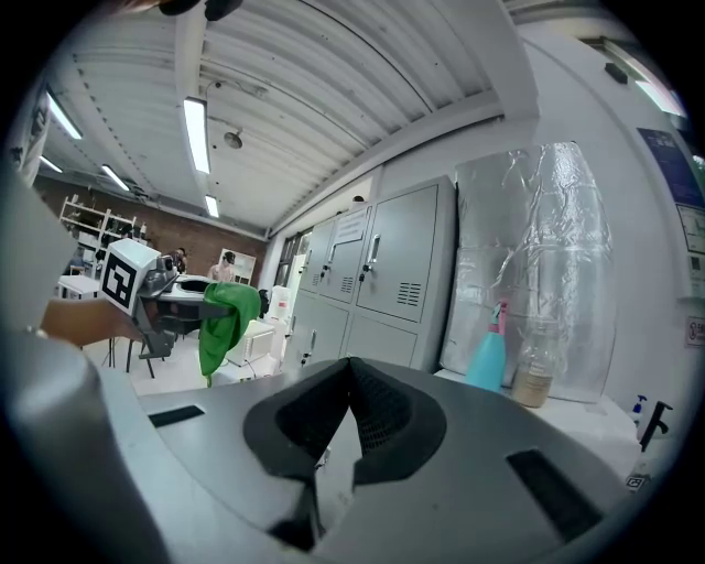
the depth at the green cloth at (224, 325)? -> 19.1 cm
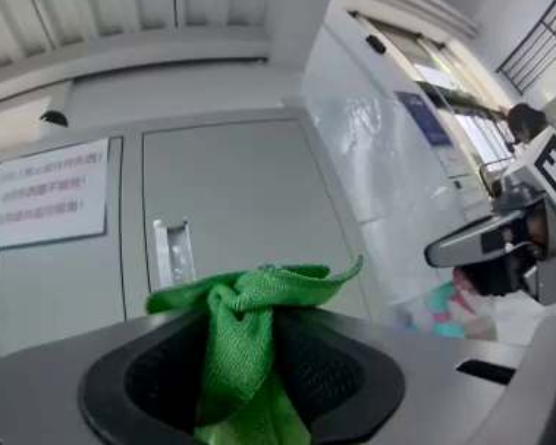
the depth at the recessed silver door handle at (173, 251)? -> 24.6 cm
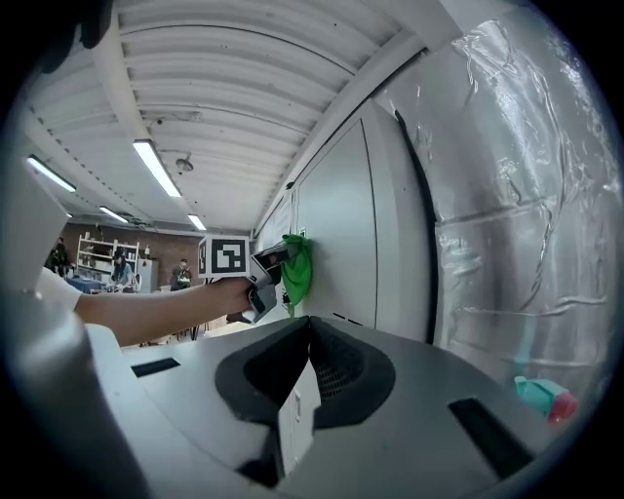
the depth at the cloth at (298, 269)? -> 31.0 cm
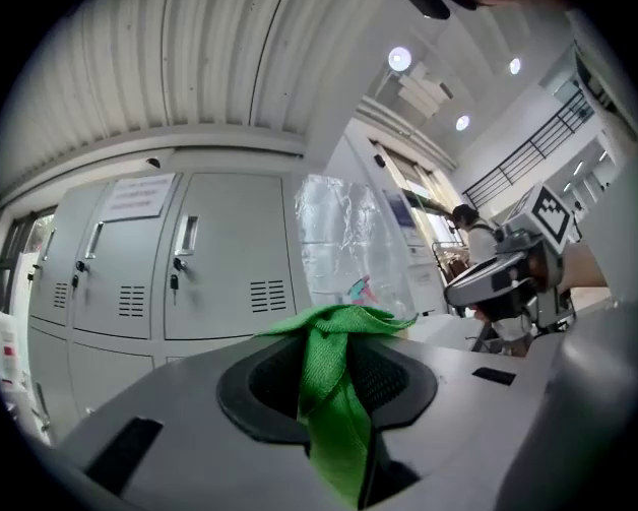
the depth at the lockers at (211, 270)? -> 27.5 cm
